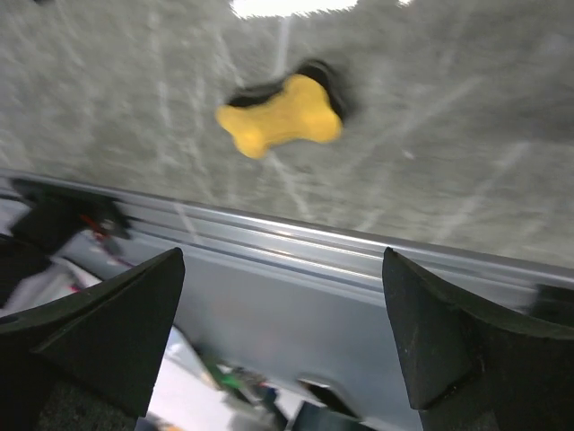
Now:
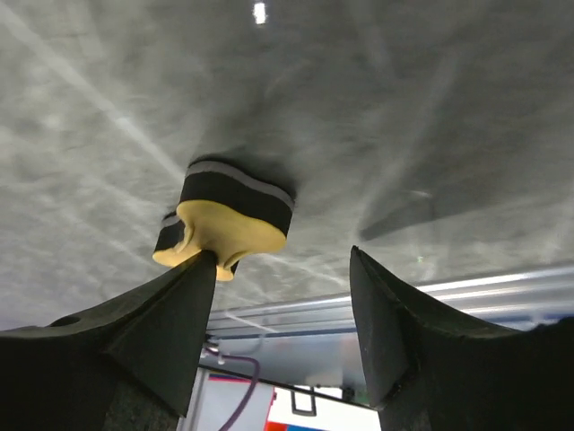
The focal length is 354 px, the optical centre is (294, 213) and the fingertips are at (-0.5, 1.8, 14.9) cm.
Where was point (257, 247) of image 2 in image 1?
[309, 132]
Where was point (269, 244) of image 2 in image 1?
[318, 131]
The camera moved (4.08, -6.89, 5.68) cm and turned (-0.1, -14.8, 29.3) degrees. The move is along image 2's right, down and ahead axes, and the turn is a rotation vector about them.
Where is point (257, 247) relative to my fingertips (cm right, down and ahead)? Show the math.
In image 1: (309, 132)
Lens distortion: small
Corrected for the turn = (309, 132) rotated by (0.1, 14.8, -29.3) degrees = (356, 109)
Shift in y = 109 − 247 = -138 px
Pixels from centre = 109 − 213 = -104 px
Depth = (focal length × move down − pixels from centre × move ahead) / shift = (354 × (-6.89) − (-104) × 5.68) / (-138) = (-2439.06 − (-590.72)) / (-138) = -1848.34 / (-138) = 13.4 cm
Right of the camera = (x − centre x) × depth / focal length = (257 − 294) × 13.4 / 354 = -1.4 cm
Down from the camera = (y − centre y) × depth / focal length = (247 − 213) × 13.4 / 354 = 1.3 cm
From the fingertips = (right, down, depth) − fingertips = (-1.4, 1.3, 13.4) − (-0.5, 1.8, 14.9) = (-0.9, -0.5, -1.5) cm
Would the fingertips close on that exact spot? maybe
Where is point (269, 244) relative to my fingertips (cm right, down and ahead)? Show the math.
In image 1: (318, 131)
Lens distortion: small
Corrected for the turn = (318, 131) rotated by (0.1, 14.8, -29.3) degrees = (363, 103)
Shift in y = 103 − 244 = -141 px
Pixels from centre = 103 − 213 = -110 px
Depth = (focal length × move down − pixels from centre × move ahead) / shift = (354 × (-6.89) − (-110) × 5.68) / (-141) = (-2439.06 − (-624.8)) / (-141) = -1814.26 / (-141) = 12.9 cm
Right of the camera = (x − centre x) × depth / focal length = (269 − 294) × 12.9 / 354 = -0.9 cm
Down from the camera = (y − centre y) × depth / focal length = (244 − 213) × 12.9 / 354 = 1.1 cm
From the fingertips = (right, down, depth) − fingertips = (-0.9, 1.1, 12.9) − (-0.5, 1.8, 14.9) = (-0.4, -0.7, -2.0) cm
Would the fingertips close on that exact spot? no
